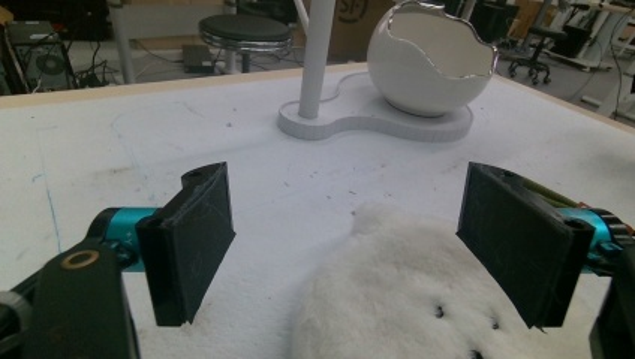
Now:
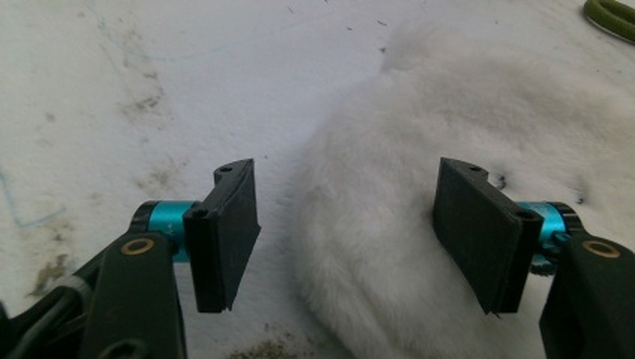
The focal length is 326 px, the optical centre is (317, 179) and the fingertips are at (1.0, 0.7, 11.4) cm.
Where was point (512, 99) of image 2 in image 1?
[440, 253]
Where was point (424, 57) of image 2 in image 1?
[378, 225]
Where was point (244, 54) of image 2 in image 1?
[253, 218]
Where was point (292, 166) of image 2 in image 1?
[289, 305]
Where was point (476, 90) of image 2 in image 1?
[414, 247]
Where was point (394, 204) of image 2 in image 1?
[363, 328]
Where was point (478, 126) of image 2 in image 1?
[418, 271]
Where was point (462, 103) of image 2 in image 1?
[405, 256]
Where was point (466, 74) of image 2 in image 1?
[406, 236]
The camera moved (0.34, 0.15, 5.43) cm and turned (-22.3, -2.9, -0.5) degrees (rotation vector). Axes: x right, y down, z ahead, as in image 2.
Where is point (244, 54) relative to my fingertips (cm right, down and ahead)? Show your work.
Same point in image 1: (253, 218)
Lens distortion: small
Corrected for the turn = (253, 218) rotated by (22.3, 2.9, 0.5) degrees = (269, 88)
Shift in y = 88 − 54 = 34 px
Pixels from centre = 88 − 179 = -91 px
Depth = (focal length × move down − pixels from centre × move ahead) / shift = (326 × 0.15 − (-91) × 5.43) / 34 = (48.9 − (-494.13)) / 34 = 543.03 / 34 = 16.0 cm
Right of the camera = (x − centre x) × depth / focal length = (244 − 317) × 16.0 / 326 = -3.6 cm
Down from the camera = (y − centre y) × depth / focal length = (54 − 179) × 16.0 / 326 = -6.1 cm
From the fingertips = (right, down, depth) − fingertips = (-3.6, -6.1, 16.0) − (1.0, 0.7, 11.4) = (-4.6, -6.8, 4.6) cm
Between the fingers? no
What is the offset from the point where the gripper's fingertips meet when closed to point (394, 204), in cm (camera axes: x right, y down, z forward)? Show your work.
Same point in image 1: (363, 328)
Lens distortion: small
Corrected for the turn = (363, 328) rotated by (22.3, 2.9, 0.5) degrees = (375, 193)
Shift in x = 375 − 394 = -19 px
Pixels from centre = 375 − 317 = 58 px
Depth = (focal length × move right − pixels from centre × move ahead) / shift = (326 × 0.34 − 58 × 5.43) / (-19) = (110.84 − 314.94) / (-19) = -204.1 / (-19) = 10.7 cm
Right of the camera = (x − centre x) × depth / focal length = (394 − 317) × 10.7 / 326 = 2.5 cm
Down from the camera = (y − centre y) × depth / focal length = (204 − 179) × 10.7 / 326 = 0.8 cm
From the fingertips = (right, down, depth) − fingertips = (2.5, 0.8, 10.7) − (1.0, 0.7, 11.4) = (1.5, 0.1, -0.7) cm
Between the fingers? yes
